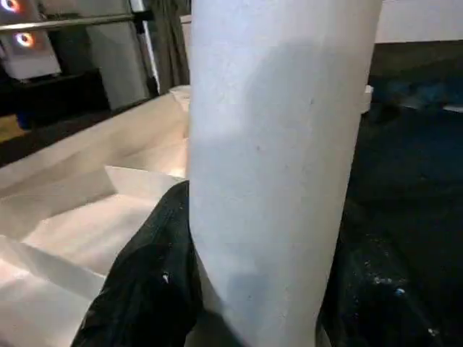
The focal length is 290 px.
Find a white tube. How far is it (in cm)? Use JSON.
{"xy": [280, 66], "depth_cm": 5.6}
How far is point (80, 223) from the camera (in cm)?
33.3
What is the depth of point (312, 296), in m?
0.073
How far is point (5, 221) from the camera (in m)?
0.313
